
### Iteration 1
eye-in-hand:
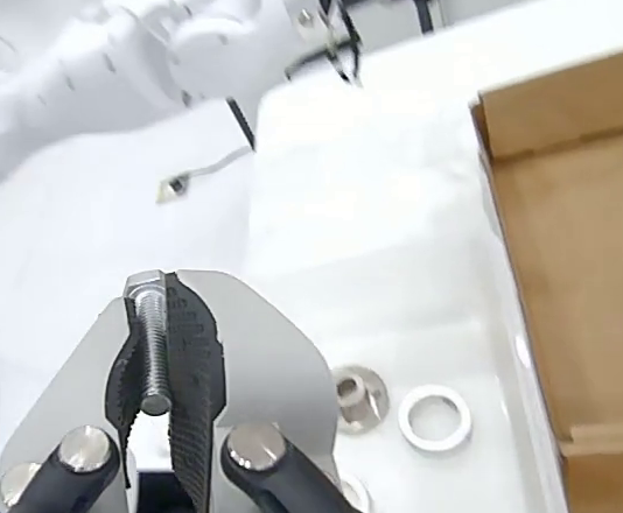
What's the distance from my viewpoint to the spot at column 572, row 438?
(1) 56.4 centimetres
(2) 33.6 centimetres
(2)
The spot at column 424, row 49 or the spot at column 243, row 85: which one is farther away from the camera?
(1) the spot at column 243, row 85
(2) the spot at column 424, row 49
(2)
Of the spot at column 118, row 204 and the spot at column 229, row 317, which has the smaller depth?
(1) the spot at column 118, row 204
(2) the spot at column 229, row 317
(2)
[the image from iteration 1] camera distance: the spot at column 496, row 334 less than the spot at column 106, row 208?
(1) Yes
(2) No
(1)

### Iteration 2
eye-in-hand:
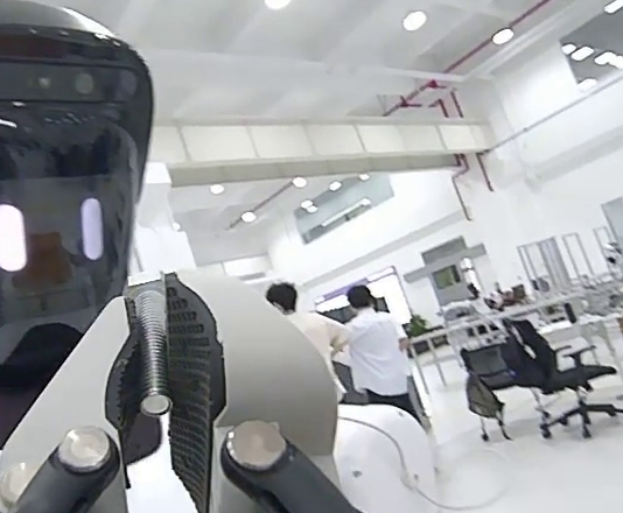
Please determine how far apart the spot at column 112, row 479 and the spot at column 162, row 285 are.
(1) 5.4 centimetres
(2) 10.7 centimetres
(1)
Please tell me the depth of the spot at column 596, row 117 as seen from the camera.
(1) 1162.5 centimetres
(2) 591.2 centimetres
(2)

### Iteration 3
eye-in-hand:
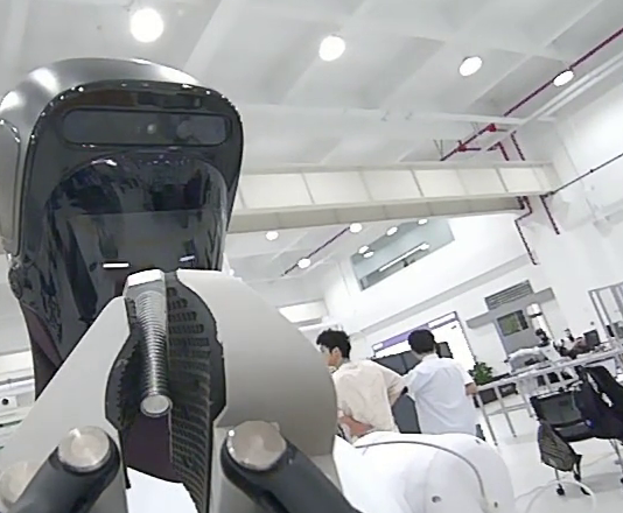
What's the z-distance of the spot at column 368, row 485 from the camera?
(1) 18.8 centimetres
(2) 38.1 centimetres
(2)

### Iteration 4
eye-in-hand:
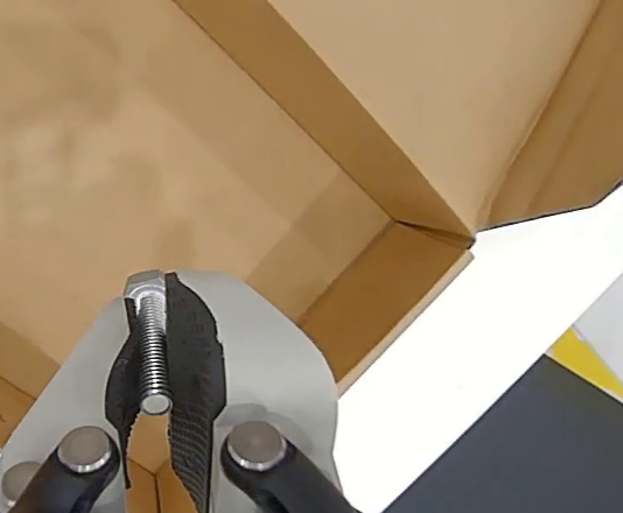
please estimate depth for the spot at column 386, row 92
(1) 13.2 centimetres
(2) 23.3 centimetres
(2)

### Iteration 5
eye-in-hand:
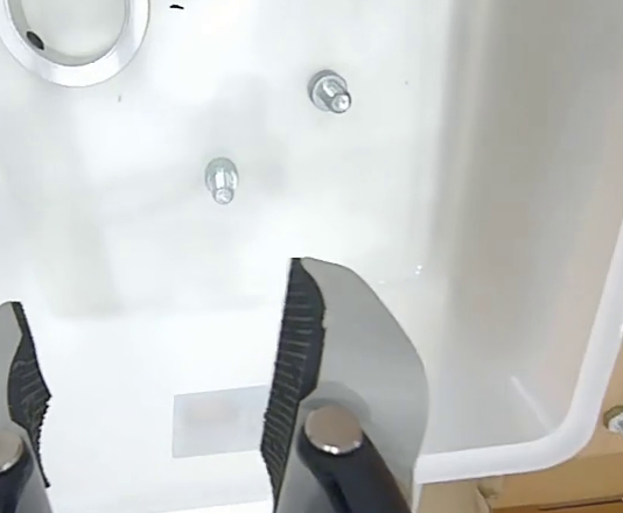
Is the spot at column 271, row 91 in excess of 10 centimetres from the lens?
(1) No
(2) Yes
(2)
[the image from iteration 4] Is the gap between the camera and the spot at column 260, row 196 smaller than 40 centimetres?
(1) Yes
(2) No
(1)
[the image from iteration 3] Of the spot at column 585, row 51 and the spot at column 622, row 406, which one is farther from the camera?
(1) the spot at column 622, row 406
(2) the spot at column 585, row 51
(2)

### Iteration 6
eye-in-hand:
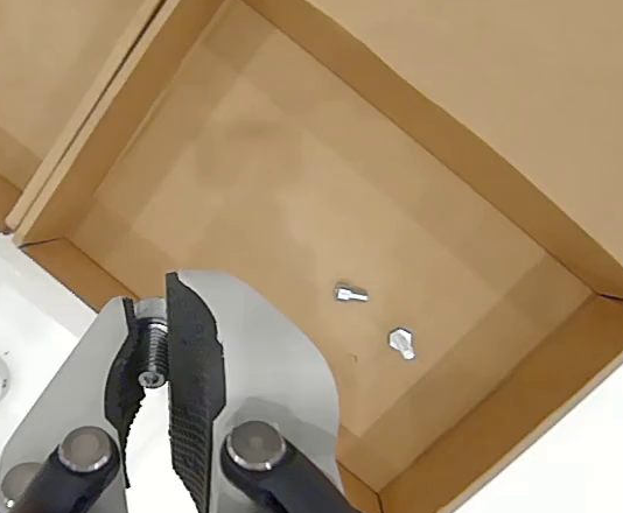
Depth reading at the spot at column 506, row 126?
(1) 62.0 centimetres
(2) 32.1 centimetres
(2)
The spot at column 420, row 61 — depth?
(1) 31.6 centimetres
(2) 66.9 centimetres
(1)
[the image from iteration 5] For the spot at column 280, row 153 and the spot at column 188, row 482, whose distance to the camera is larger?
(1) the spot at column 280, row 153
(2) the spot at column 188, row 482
(1)
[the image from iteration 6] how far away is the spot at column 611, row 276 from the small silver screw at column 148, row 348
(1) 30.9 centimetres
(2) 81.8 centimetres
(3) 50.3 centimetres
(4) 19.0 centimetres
(1)
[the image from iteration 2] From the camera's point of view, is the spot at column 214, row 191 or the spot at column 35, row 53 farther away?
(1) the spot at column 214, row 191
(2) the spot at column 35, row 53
(1)
